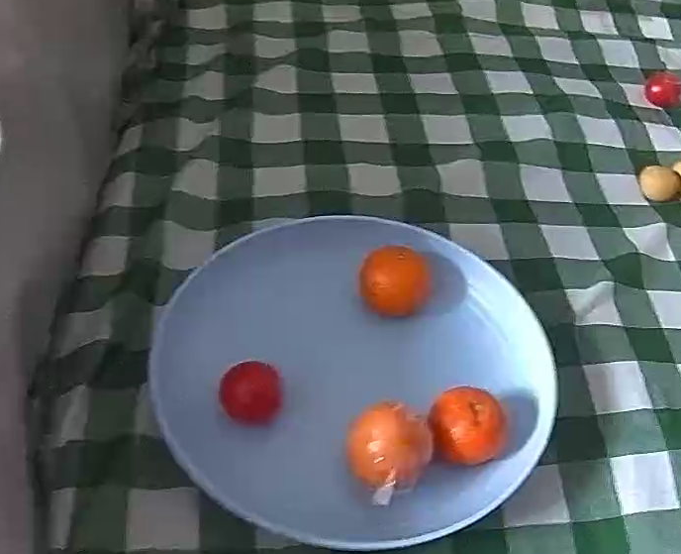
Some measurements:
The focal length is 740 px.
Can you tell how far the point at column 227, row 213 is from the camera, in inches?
Roughly 17.7 in from the viewpoint.
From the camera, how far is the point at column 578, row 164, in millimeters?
506 mm.
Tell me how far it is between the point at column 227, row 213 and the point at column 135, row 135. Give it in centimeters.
I get 10.8 cm.
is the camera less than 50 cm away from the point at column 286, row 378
yes
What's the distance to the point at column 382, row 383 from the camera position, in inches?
Depth: 14.4 in.
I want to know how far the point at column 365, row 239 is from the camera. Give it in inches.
About 16.3 in.
